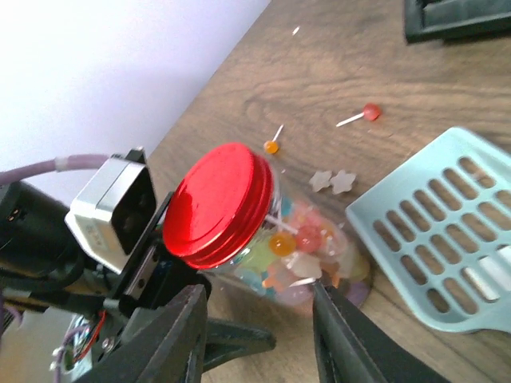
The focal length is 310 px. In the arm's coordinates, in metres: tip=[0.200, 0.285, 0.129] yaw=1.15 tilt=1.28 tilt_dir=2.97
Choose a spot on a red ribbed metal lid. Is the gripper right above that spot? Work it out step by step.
Red ribbed metal lid: pixel (219, 203)
Spot straight below the gripper: (404, 377)
Gap right in the image ~ -0.021 m
Gap up in the image ~ 0.051 m
Image right, in the arm's axes = (cos(yaw), sin(yaw)) = (cos(1.15), sin(1.15)) = (0.408, 0.913)
Image up, in the arm's axes = (-sin(yaw), cos(yaw)) = (-0.913, 0.408)
Move = gap right * image right + gap up * image up = -0.021 * (0.408, 0.913) + 0.051 * (-0.913, 0.408) = (-0.055, 0.002) m
Target = tip + move = (0.200, 0.285) + (-0.055, 0.002) = (0.145, 0.287) m
Distance to move = sqrt((-0.055)**2 + 0.002**2) = 0.055 m
Lined up (within 0.02 m)? 0.055 >= 0.02, so no
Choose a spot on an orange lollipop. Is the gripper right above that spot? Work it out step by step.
Orange lollipop: pixel (271, 147)
Spot straight below the gripper: (404, 377)
Gap right in the image ~ -0.067 m
Gap up in the image ~ 0.228 m
Image right, in the arm's axes = (cos(yaw), sin(yaw)) = (cos(1.15), sin(1.15)) = (0.408, 0.913)
Image up, in the arm's axes = (-sin(yaw), cos(yaw)) = (-0.913, 0.408)
Move = gap right * image right + gap up * image up = -0.067 * (0.408, 0.913) + 0.228 * (-0.913, 0.408) = (-0.236, 0.032) m
Target = tip + move = (0.200, 0.285) + (-0.236, 0.032) = (-0.036, 0.317) m
Distance to move = sqrt((-0.236)**2 + 0.032**2) = 0.238 m
Lined up (within 0.02 m)? 0.238 >= 0.02, so no
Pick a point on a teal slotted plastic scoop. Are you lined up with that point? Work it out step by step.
Teal slotted plastic scoop: pixel (447, 247)
Spot straight below the gripper: (404, 377)
Gap right in the image ~ 0.046 m
Gap up in the image ~ 0.060 m
Image right, in the arm's axes = (cos(yaw), sin(yaw)) = (cos(1.15), sin(1.15)) = (0.408, 0.913)
Image up, in the arm's axes = (-sin(yaw), cos(yaw)) = (-0.913, 0.408)
Move = gap right * image right + gap up * image up = 0.046 * (0.408, 0.913) + 0.060 * (-0.913, 0.408) = (-0.036, 0.066) m
Target = tip + move = (0.200, 0.285) + (-0.036, 0.066) = (0.164, 0.351) m
Distance to move = sqrt((-0.036)**2 + 0.066**2) = 0.075 m
Lined up (within 0.02 m)? 0.075 >= 0.02, so no
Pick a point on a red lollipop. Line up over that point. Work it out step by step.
Red lollipop: pixel (370, 112)
Spot straight below the gripper: (404, 377)
Gap right in the image ~ 0.038 m (as if seen from straight overhead; perspective puts the point's pixel left of the landing spot)
Gap up in the image ~ 0.194 m
Image right, in the arm's axes = (cos(yaw), sin(yaw)) = (cos(1.15), sin(1.15)) = (0.408, 0.913)
Image up, in the arm's axes = (-sin(yaw), cos(yaw)) = (-0.913, 0.408)
Move = gap right * image right + gap up * image up = 0.038 * (0.408, 0.913) + 0.194 * (-0.913, 0.408) = (-0.162, 0.114) m
Target = tip + move = (0.200, 0.285) + (-0.162, 0.114) = (0.038, 0.399) m
Distance to move = sqrt((-0.162)**2 + 0.114**2) = 0.198 m
Already lined up (within 0.02 m)? 0.198 >= 0.02, so no
